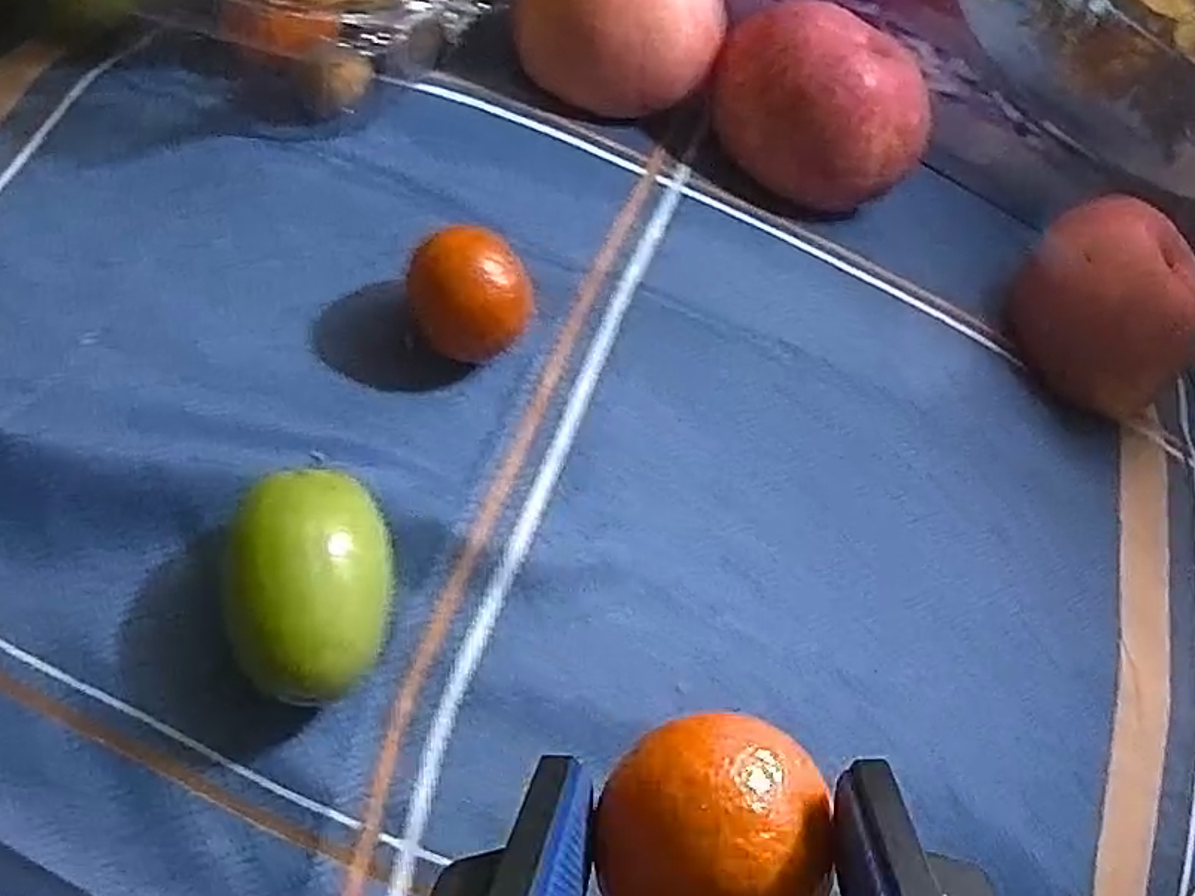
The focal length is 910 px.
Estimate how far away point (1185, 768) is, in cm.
27.5
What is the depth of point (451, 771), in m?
0.198
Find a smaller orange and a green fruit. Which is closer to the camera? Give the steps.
Smaller orange: pixel (467, 283), depth ≈ 21.8 cm
Green fruit: pixel (311, 571), depth ≈ 17.2 cm
Depths: 17.2 < 21.8
Answer: green fruit
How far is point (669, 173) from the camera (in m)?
0.294
